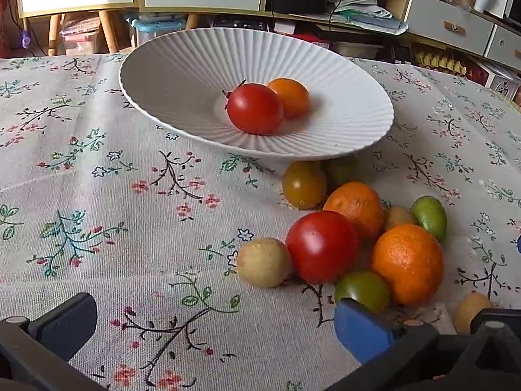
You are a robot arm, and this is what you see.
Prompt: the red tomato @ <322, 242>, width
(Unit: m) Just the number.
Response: 0.035

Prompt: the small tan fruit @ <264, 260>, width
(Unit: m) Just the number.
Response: 0.027

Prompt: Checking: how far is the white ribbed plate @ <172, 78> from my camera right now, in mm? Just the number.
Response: 287

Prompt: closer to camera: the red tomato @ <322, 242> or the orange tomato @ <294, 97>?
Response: red tomato

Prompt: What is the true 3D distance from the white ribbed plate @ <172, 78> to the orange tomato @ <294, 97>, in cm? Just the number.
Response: 9.9

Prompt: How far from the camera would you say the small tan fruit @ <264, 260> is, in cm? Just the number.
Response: 17.2

